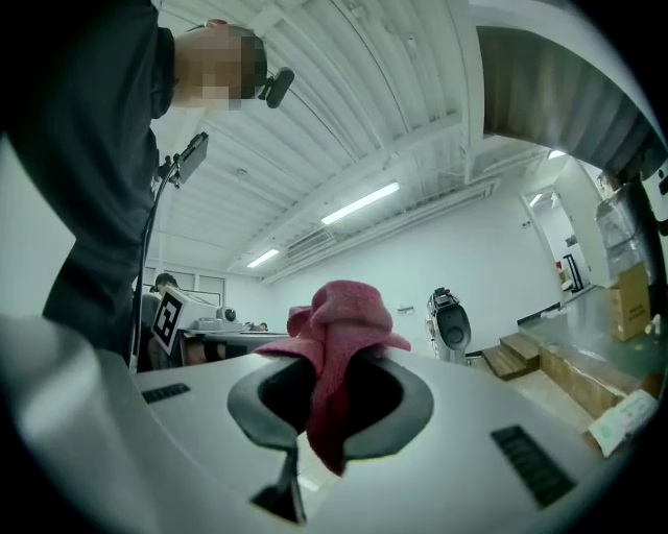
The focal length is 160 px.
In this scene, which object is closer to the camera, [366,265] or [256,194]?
[256,194]

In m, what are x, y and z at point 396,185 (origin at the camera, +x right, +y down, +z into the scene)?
(0.796, -0.965, 1.762)

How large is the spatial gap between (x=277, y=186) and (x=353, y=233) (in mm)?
1997

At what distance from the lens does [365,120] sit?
4.198ft

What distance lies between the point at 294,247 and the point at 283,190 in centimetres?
157.7

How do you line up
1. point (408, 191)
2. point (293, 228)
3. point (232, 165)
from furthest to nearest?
point (293, 228) > point (408, 191) > point (232, 165)

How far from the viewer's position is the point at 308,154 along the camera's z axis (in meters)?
1.618

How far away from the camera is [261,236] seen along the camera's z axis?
2.890 m

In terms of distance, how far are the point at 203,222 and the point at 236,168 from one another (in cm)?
141.6

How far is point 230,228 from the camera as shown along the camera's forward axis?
265.3cm

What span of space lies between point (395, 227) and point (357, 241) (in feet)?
2.553

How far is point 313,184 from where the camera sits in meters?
2.065

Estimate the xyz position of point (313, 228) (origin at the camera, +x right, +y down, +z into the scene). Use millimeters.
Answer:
(-364, -672, 3071)

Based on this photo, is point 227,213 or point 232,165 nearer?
point 232,165

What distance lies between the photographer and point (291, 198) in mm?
2266

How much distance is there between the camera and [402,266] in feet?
9.215

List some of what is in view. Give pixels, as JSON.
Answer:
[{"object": "cloth", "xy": [336, 333]}]

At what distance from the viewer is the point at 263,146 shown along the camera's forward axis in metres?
1.401
